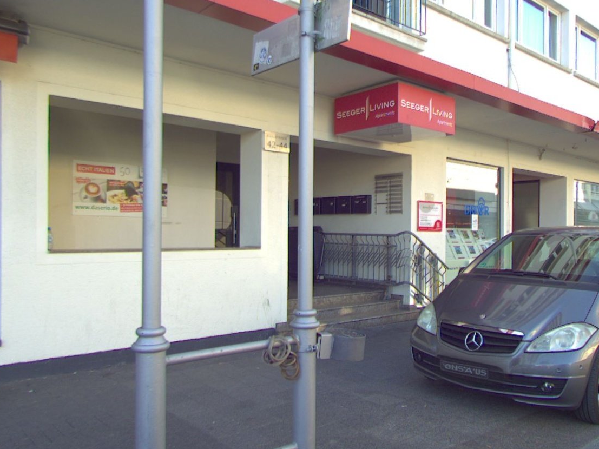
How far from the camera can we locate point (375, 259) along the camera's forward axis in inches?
372

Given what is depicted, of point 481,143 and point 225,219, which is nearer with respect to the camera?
point 225,219

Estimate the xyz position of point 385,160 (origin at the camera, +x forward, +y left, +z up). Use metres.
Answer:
(9.42, -1.53, 1.08)

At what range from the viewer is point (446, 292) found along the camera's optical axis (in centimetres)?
519

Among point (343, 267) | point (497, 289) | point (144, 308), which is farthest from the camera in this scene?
point (343, 267)

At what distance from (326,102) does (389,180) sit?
6.71m

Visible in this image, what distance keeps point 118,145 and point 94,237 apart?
1.32 metres

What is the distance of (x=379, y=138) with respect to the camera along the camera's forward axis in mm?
9516

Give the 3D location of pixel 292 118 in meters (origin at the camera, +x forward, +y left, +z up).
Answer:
(7.34, 0.09, 1.38)

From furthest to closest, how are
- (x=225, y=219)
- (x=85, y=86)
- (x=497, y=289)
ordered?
(x=225, y=219) > (x=85, y=86) > (x=497, y=289)

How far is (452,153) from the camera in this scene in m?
9.61

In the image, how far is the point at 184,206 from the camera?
336 inches

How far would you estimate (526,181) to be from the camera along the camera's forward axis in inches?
660

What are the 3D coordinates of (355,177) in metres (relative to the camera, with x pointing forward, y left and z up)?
(10.04, -1.05, 0.84)

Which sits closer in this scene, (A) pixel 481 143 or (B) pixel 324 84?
(B) pixel 324 84

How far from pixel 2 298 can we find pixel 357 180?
20.8ft

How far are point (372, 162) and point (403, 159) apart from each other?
77 centimetres

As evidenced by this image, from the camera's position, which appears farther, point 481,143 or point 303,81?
point 481,143

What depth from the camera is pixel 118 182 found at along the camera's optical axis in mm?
7911

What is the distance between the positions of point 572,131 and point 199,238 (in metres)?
9.28

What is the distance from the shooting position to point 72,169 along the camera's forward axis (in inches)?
297

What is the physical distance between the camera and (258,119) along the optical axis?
701 centimetres

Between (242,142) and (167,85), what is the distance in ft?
16.6
